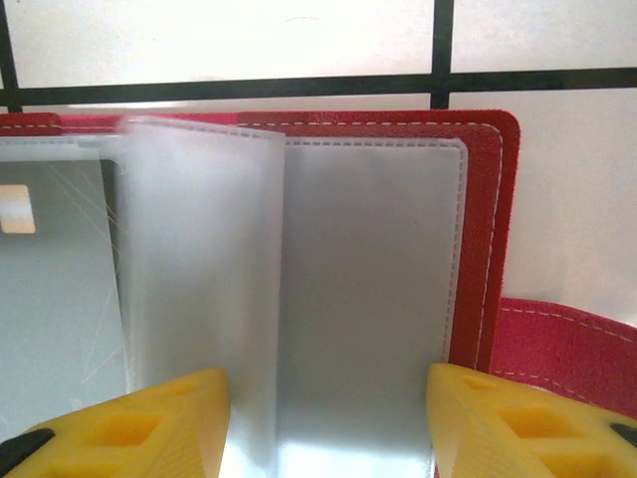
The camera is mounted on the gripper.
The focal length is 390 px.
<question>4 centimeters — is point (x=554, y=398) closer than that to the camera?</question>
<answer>no</answer>
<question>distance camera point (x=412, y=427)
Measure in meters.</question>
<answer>0.095 meters</answer>
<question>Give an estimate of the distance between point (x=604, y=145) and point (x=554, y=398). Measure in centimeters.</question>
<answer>5.3 centimeters</answer>
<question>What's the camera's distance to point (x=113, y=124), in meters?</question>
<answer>0.085 meters</answer>
